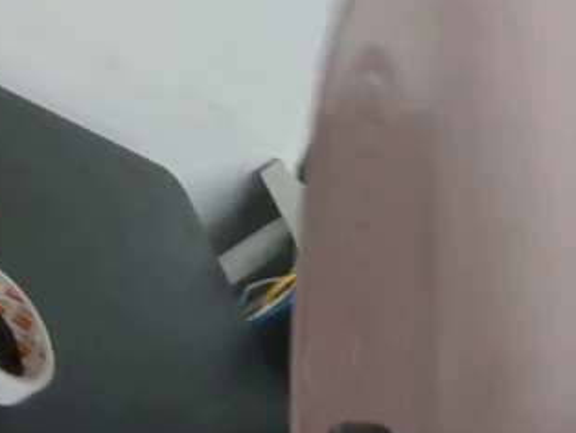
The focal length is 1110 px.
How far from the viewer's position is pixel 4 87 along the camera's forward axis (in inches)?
37.56

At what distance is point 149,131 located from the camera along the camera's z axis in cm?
111.8

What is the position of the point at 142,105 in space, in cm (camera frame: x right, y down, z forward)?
(-14.0, -10.7, 107.4)

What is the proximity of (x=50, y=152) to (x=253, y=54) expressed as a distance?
0.789 ft

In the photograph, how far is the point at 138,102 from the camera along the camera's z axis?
1.068 meters

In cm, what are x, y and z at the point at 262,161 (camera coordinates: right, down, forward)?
(-2.9, -6.2, 125.2)

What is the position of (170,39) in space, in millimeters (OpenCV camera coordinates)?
(-107, -161, 1011)

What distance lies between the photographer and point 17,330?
0.732m

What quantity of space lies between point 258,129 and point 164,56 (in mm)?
208

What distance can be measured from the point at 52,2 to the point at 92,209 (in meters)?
0.174

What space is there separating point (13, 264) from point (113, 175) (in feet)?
0.862

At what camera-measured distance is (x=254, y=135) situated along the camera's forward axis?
1.213 metres

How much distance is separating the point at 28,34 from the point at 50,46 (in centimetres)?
2.8

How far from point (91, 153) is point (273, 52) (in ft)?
0.694

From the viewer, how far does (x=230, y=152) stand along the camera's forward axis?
1.219 meters

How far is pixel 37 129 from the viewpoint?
950 mm

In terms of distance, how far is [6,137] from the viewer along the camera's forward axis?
2.924ft

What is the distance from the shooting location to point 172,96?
3.558 ft
